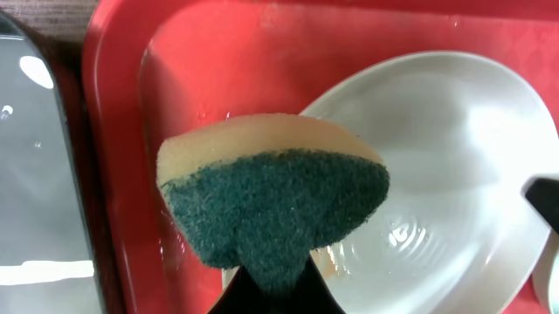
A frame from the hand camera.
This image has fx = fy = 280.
[request] Figure out the depth difference between the spot at pixel (411, 115) and the closer spot at pixel (238, 189)
Answer in cm.
[reply] 7.4 cm
[request] How far is the spot at pixel (117, 155) from the spot at pixel (146, 88)? Answer in cm.
[reply] 2.8 cm
[request] Need depth of the spot at pixel (146, 88) from the camera. Answer in cm.
[reply] 10.8 cm
[request] What depth does the camera see the spot at pixel (480, 48) at? Answer in cm.
[reply] 14.0 cm
[request] In this image, which is closer: the spot at pixel (120, 109) or the spot at pixel (495, 259)?
[reply] The spot at pixel (120, 109)
[request] What depth would a depth sensor at the camera report for the spot at pixel (117, 155)? Answer in cm.
[reply] 10.3 cm
